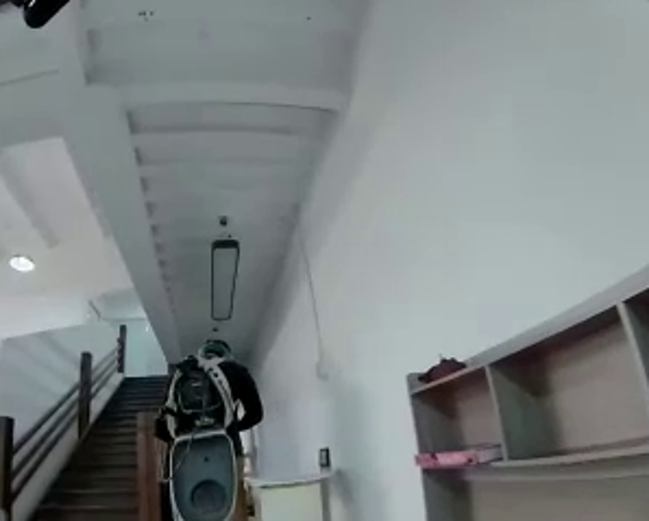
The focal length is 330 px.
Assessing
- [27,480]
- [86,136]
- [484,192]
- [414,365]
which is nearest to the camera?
[484,192]

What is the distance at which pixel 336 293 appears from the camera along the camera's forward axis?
1920 mm

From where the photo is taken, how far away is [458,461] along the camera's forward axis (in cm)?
65.5

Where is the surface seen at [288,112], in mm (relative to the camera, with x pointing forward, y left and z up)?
(1994, 180, 877)

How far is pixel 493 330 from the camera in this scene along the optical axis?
0.862 m

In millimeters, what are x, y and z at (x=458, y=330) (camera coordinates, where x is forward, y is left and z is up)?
(988, -407, -189)

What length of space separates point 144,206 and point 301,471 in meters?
2.389

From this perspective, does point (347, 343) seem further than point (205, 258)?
No

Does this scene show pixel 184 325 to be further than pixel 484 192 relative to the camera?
Yes

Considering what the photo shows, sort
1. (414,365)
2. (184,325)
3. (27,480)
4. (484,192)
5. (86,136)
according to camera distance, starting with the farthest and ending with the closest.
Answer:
(184,325) > (27,480) > (86,136) > (414,365) > (484,192)

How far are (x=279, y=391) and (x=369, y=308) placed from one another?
6.682 feet

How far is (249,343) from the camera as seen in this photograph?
4.693 metres

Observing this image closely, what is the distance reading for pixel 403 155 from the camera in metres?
1.329

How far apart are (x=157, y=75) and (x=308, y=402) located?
220.3 cm

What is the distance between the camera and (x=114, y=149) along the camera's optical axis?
5.331 ft

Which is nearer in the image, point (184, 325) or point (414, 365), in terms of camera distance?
point (414, 365)

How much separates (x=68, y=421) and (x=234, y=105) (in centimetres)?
424.2

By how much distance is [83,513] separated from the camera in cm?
201.8

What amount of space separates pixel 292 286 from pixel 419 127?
1.833 metres

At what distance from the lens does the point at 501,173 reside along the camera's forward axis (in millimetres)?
883

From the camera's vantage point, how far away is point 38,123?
1.301 metres

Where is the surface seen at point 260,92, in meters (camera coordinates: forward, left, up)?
(1.630, 0.276, 0.835)

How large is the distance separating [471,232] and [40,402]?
4.194m
